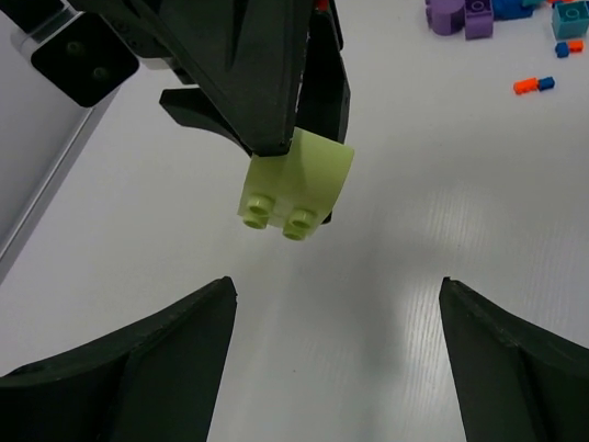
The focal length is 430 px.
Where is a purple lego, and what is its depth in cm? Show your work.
Pixel: (444, 1)
Endpoints: (427, 7), (463, 7)
Span in the image = 463 - 427 = 36 px
True span ≈ 4.2 cm
Distance = focal length · true span / span in the image = 430 · 4.2 / 36 = 50.2 cm
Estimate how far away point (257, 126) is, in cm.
13.1
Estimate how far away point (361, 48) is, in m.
0.540
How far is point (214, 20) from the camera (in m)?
0.148
